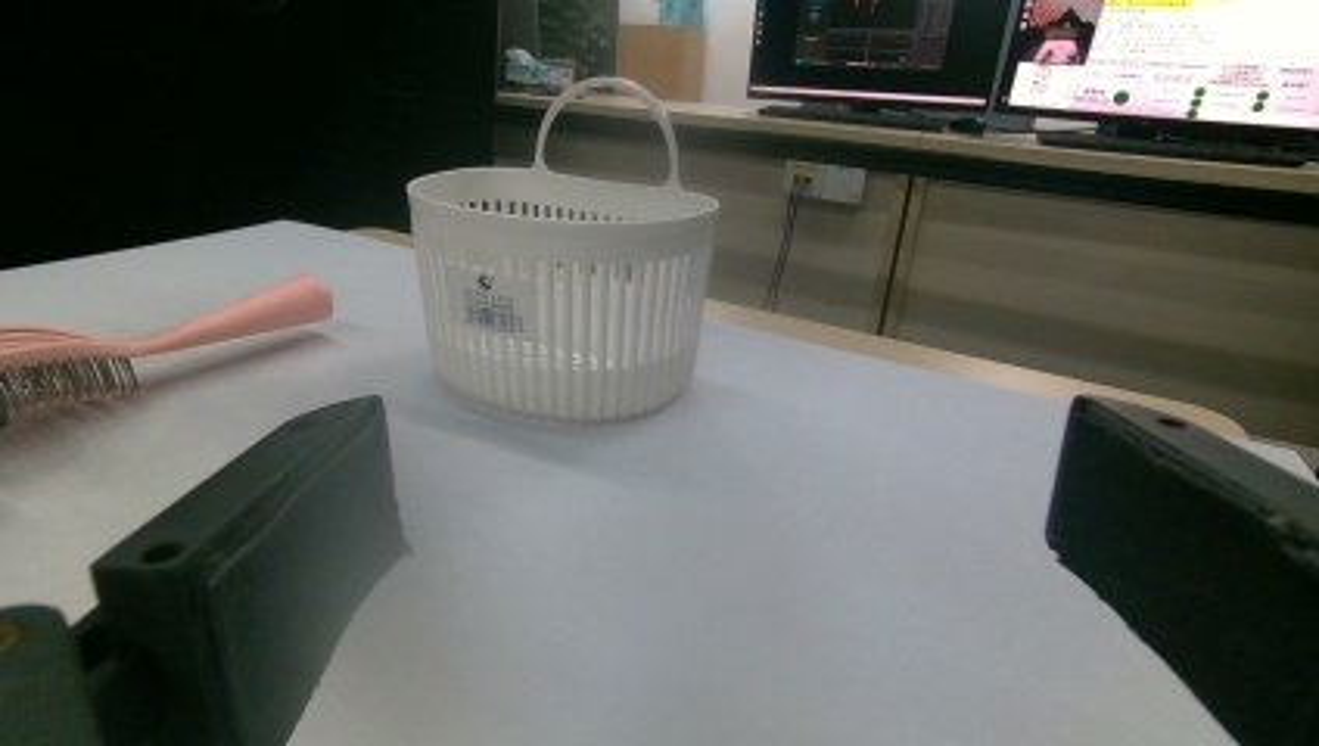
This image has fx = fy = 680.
The white basket is roughly 14.3 centimeters across.
The scene depth at the white basket is 29.0 centimeters.
Between the monitor at (844, 54) and the hairbrush, the one that comes first in depth is the hairbrush.
